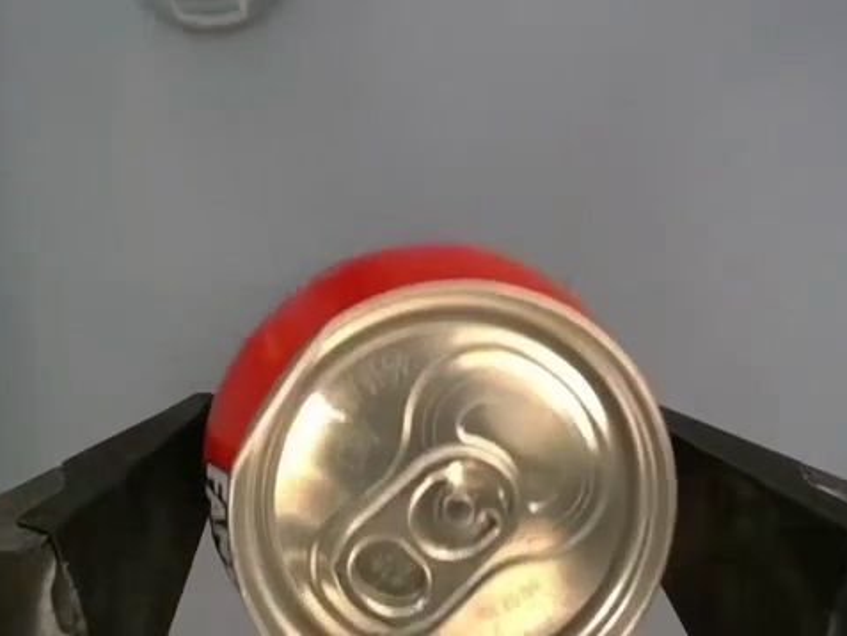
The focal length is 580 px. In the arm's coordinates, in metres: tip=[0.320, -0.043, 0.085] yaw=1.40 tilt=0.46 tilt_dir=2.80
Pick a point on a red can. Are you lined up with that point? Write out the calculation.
Red can: pixel (434, 468)
Going straight down, the gripper lands at: (412, 422)
Error right in the picture ~ -0.002 m
Error up in the picture ~ -0.004 m
Picture right, in the arm's axes = (cos(yaw), sin(yaw)) = (cos(1.40), sin(1.40)) = (0.170, 0.985)
Picture up, in the arm's axes = (-sin(yaw), cos(yaw)) = (-0.985, 0.170)
Move = error right * picture right + error up * picture up = -0.002 * (0.170, 0.985) + (-0.004) * (-0.985, 0.170) = (0.004, -0.003) m
New position = tip + move = (0.320, -0.043) + (0.004, -0.003) = (0.324, -0.046) m
Length of the move = sqrt(0.004**2 + (-0.003)**2) = 0.005 m
Lined up (within 0.02 m)? 0.005 < 0.02, so yes
